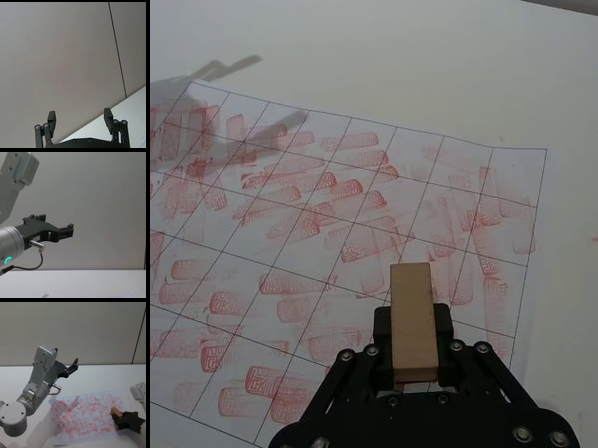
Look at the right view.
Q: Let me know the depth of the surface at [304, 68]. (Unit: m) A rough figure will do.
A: 0.27 meters
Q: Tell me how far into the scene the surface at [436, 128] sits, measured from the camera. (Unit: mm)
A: 233 millimeters
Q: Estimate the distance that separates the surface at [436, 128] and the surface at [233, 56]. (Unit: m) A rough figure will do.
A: 0.17 meters
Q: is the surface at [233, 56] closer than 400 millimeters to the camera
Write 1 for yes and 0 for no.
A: 1
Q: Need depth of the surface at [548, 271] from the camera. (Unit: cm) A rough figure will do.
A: 19 centimeters
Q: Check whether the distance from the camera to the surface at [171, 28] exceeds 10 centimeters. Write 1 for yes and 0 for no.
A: 1
